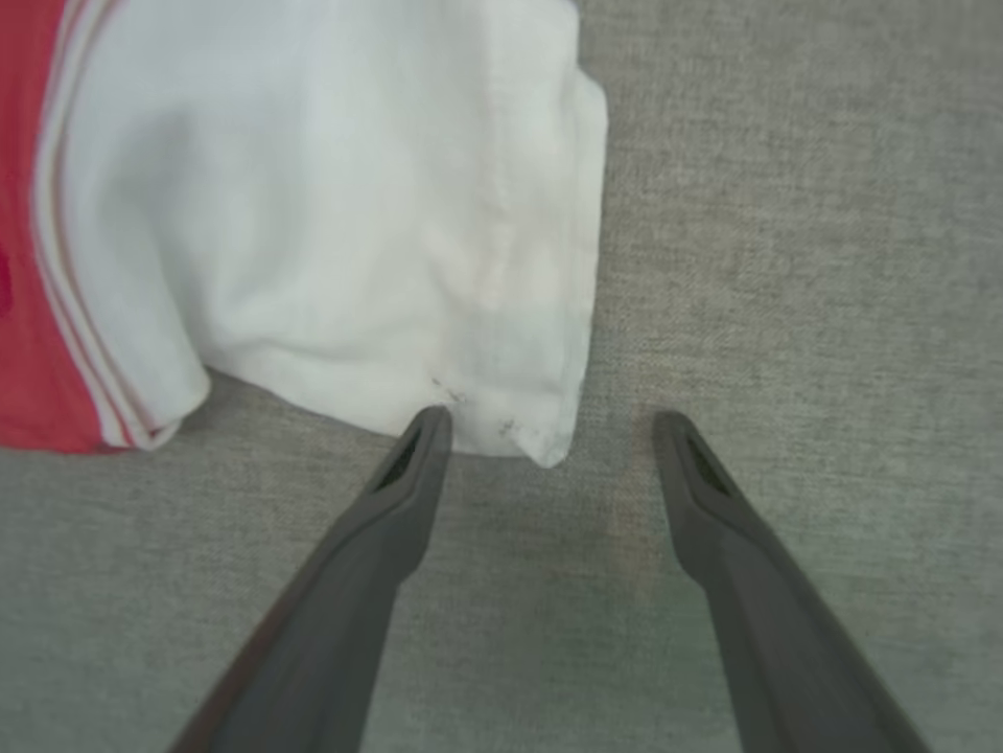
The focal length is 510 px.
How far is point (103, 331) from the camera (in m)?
0.085
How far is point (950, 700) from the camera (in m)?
0.102
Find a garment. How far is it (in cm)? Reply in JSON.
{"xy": [316, 181], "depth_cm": 9.2}
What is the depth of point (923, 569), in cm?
10.0
